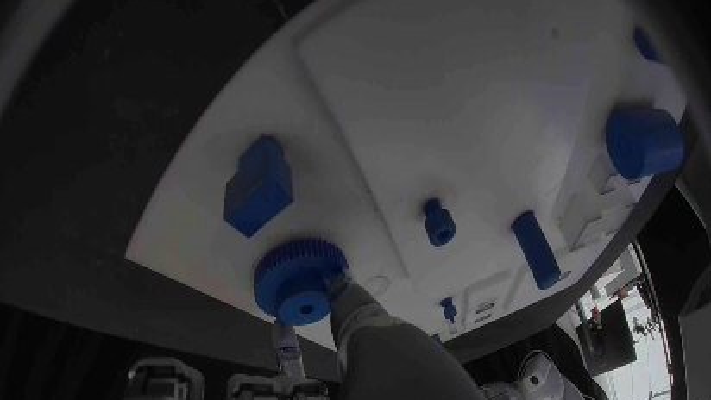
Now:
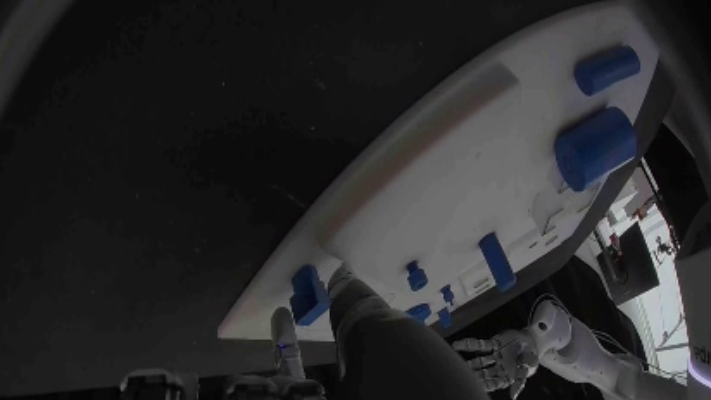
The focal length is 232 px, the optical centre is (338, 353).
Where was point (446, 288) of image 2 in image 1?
[447, 301]
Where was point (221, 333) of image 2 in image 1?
[132, 251]
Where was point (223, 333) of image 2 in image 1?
[135, 252]
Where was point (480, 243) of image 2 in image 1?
[515, 224]
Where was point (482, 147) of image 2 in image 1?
[561, 24]
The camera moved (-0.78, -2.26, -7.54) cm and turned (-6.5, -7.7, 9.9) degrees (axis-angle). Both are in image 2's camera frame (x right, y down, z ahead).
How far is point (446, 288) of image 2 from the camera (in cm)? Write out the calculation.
Match in image 1: (447, 301)
Lens distortion: too large to triangulate
Depth by eye: about 27.6 cm
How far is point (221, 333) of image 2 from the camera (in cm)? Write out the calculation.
Match in image 1: (132, 251)
Lens distortion: too large to triangulate
Depth by eye: about 17.4 cm
